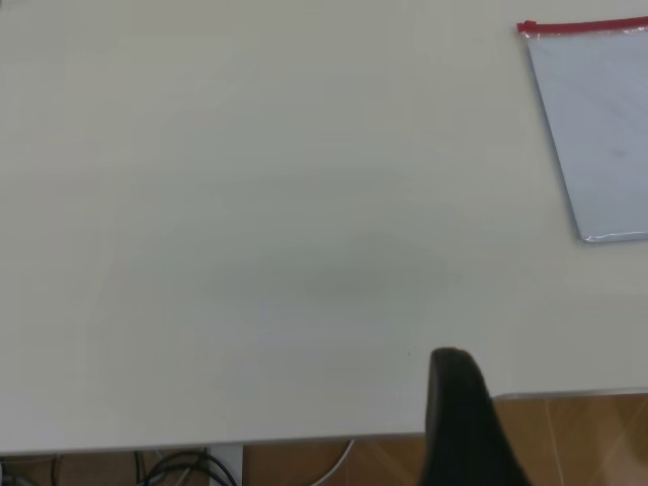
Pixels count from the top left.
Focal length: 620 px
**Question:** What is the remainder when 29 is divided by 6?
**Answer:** The remainder is 5

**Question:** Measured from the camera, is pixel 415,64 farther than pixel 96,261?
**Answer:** yes

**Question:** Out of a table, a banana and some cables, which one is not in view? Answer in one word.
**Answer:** Banana

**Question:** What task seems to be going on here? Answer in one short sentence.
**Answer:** The gripper seems to be over a table, perhaps to handle the item lying on it, but the exact task isn't clear.

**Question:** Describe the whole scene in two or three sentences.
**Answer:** A mostly empty, pale tabletop fills most of the view, with a flat greyish pouch with a red top edge at the right. A dark finger-like part pokes in from the bottom. Below the table's edge there is a brown floor with some black cables and a white one.

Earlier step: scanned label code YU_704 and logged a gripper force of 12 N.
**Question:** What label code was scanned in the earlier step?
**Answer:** YU_704

